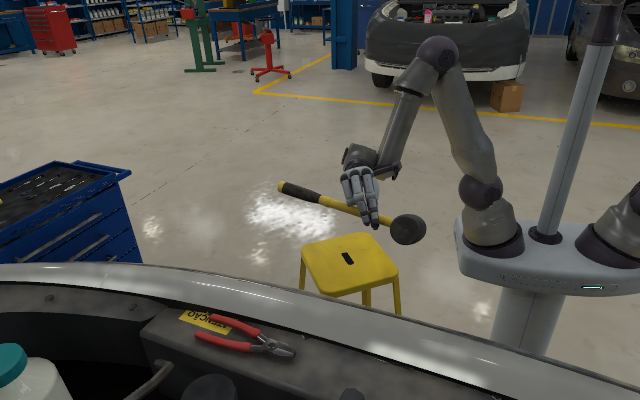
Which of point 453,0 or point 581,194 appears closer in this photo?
point 581,194

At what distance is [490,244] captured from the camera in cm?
110.0

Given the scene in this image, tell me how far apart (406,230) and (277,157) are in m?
3.119

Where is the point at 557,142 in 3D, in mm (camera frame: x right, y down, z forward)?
(2254, -546, 3873)

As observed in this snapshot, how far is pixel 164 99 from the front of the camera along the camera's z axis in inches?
221.05

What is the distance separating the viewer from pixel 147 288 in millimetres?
741

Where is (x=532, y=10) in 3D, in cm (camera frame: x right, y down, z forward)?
(481.3, -429.2, 924.4)

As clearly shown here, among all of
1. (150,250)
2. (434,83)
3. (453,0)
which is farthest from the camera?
(453,0)

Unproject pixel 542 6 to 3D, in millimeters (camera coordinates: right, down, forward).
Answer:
(4782, -4159, 8771)

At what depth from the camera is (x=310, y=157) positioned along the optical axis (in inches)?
147.50

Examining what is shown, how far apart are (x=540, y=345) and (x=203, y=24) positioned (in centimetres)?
714.7

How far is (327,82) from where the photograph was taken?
6159 millimetres

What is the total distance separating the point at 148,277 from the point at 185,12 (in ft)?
22.289

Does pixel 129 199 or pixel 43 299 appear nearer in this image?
pixel 43 299

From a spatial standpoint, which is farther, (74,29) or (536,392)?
(74,29)

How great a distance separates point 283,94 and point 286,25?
7.011m

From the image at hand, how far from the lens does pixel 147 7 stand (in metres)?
12.312

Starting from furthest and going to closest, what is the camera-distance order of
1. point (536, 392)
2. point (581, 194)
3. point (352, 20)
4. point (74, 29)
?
point (74, 29)
point (352, 20)
point (581, 194)
point (536, 392)

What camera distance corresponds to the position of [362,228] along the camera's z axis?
270.8 cm

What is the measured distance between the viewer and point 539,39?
29.157ft

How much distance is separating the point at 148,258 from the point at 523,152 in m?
3.229

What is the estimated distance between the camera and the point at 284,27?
11735 mm

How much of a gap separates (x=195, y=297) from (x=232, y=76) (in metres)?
6.483
